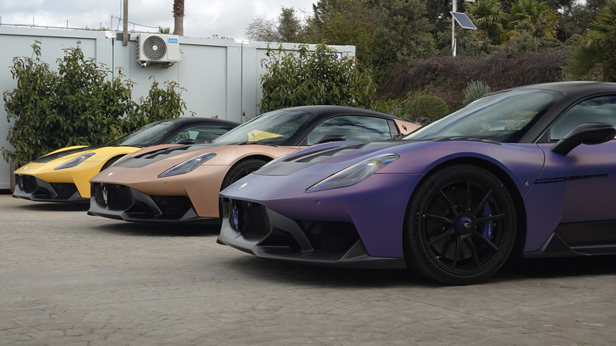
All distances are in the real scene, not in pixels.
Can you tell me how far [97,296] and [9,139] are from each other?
10304 mm

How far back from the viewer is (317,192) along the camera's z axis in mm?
4191

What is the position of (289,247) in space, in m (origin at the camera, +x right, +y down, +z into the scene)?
(-0.11, 0.45, 4.36)

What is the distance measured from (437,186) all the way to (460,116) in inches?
43.2

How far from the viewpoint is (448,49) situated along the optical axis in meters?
36.0

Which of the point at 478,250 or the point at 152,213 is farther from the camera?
the point at 152,213

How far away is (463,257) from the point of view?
428 cm

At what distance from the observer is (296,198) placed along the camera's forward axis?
4227 mm

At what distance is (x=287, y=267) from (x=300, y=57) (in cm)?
1060

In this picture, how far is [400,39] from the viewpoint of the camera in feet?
109

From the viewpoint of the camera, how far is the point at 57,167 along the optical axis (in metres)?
9.20

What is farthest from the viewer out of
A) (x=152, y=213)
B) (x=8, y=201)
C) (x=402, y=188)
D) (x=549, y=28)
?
(x=549, y=28)

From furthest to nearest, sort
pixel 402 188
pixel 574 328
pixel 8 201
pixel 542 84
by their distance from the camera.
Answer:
1. pixel 8 201
2. pixel 542 84
3. pixel 402 188
4. pixel 574 328

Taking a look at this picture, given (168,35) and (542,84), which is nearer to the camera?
(542,84)

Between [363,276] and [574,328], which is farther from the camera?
[363,276]

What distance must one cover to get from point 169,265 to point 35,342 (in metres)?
2.00

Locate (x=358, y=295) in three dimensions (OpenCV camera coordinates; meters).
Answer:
(0.28, 0.68, 4.02)

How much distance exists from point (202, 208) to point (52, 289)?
2.44 m

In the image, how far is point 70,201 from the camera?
29.9ft

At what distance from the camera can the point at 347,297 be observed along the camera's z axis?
3977mm

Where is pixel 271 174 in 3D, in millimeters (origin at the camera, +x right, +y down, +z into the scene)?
(-238, 13, 4738)

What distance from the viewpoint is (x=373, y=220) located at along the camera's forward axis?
4.09 meters

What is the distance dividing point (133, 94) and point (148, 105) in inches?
29.8
